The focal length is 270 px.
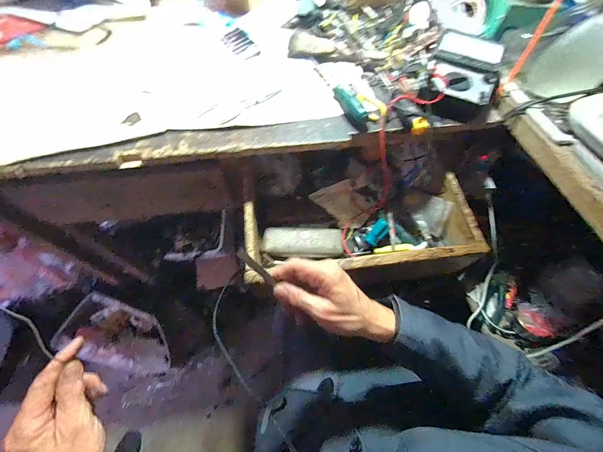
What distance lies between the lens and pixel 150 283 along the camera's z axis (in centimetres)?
95.1

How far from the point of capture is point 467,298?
69.4cm

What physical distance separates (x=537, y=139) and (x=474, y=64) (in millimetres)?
163

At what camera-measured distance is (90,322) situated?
2.950 feet

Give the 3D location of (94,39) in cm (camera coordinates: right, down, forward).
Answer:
(-42.0, -37.9, 54.7)

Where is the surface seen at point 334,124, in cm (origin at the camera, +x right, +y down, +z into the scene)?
(5.5, -17.1, 45.4)

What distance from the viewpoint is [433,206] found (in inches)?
20.91

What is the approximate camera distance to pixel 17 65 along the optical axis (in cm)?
51.2

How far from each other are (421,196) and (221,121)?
1.377 ft

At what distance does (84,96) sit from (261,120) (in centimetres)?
32.2

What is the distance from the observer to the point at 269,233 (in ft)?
1.68

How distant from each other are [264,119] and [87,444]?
46.1cm

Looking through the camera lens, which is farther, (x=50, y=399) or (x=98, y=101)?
(x=98, y=101)

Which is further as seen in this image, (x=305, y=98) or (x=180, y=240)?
(x=180, y=240)

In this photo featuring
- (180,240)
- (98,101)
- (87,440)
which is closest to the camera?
(87,440)

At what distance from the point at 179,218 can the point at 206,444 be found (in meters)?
0.75

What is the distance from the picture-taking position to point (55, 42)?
541 millimetres

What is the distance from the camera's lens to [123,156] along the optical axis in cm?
41.9

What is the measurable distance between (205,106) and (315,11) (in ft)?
1.21

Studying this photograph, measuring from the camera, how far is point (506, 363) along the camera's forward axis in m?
0.34

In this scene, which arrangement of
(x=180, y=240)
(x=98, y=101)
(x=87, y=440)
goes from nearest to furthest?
(x=87, y=440) < (x=98, y=101) < (x=180, y=240)

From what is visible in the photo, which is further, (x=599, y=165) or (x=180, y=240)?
(x=180, y=240)

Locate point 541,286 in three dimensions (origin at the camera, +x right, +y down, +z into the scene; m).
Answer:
(0.518, 0.132, 0.581)
